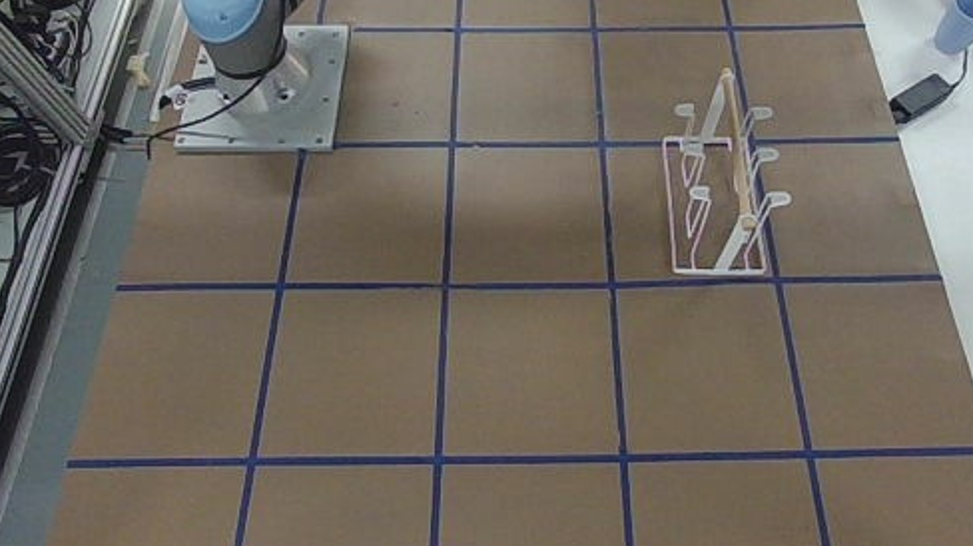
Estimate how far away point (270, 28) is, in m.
1.077
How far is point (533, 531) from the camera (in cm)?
90.5
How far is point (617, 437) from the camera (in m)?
0.955
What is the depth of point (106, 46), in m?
2.124
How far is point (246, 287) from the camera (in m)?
1.059
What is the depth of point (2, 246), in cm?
181.4
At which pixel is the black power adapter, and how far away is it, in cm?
(926, 92), 128.9 cm
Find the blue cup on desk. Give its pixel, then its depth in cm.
(972, 10), 130.2 cm
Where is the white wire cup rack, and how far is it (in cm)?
(718, 210), 111.3 cm
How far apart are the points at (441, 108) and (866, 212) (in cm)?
68.3
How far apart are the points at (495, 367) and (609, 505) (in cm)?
22.6
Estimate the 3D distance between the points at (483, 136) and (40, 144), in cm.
141.3
